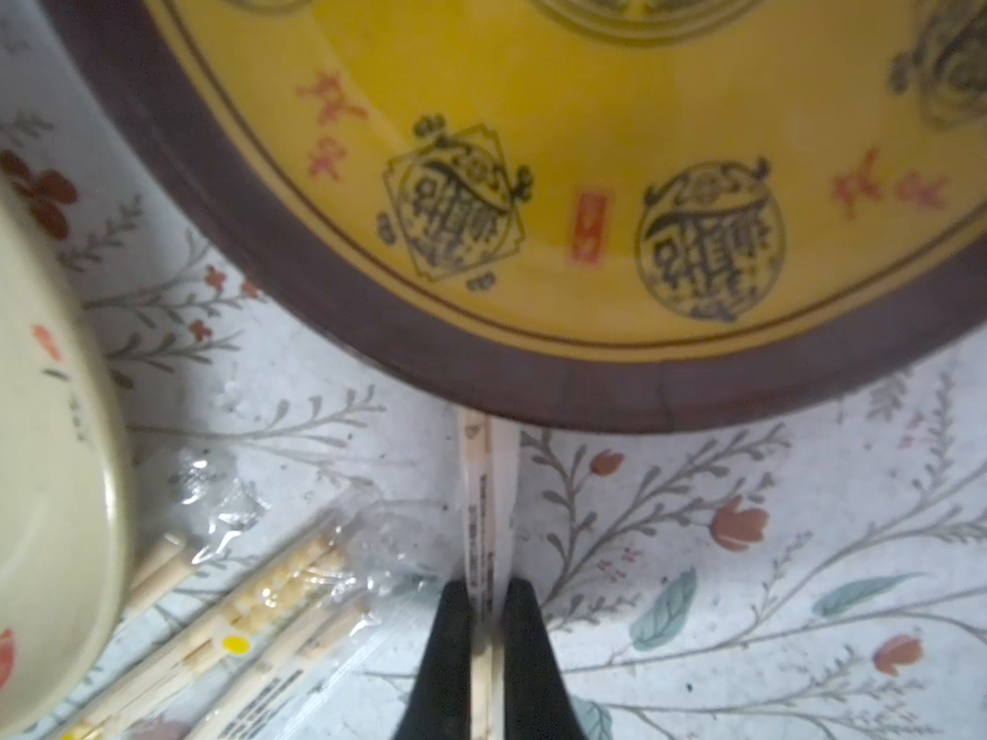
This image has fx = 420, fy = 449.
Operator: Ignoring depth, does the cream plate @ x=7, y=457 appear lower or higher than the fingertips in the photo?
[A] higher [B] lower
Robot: [A] higher
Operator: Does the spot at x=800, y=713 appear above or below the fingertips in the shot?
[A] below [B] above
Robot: [A] below
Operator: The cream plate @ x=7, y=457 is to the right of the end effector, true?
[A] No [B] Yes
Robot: [A] No
